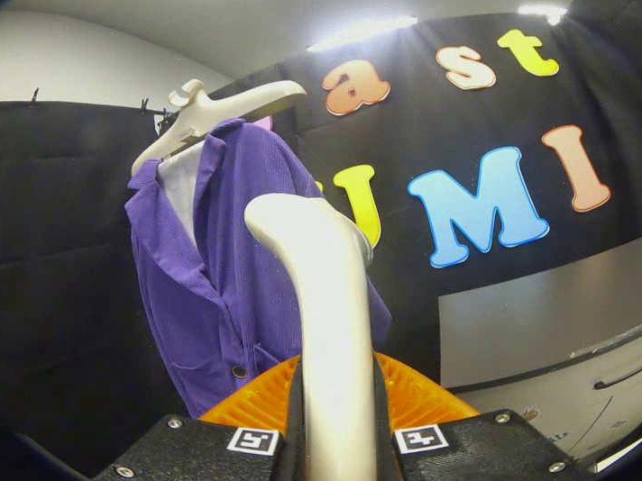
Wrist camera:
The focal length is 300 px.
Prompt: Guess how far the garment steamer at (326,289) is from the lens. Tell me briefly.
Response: It's about 12.9 cm away.

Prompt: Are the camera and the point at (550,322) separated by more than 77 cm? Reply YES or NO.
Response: NO

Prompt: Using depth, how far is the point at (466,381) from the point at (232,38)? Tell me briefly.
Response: Looks like 295.0 cm.

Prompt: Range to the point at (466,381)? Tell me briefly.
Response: That's 27.9 cm.

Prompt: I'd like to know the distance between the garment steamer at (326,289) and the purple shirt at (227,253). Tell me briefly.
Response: They're about 26.7 cm apart.

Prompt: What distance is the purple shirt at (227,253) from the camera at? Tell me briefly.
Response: About 36.6 cm from the camera.

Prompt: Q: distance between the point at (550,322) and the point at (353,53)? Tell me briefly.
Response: Straight line: 108.5 cm.

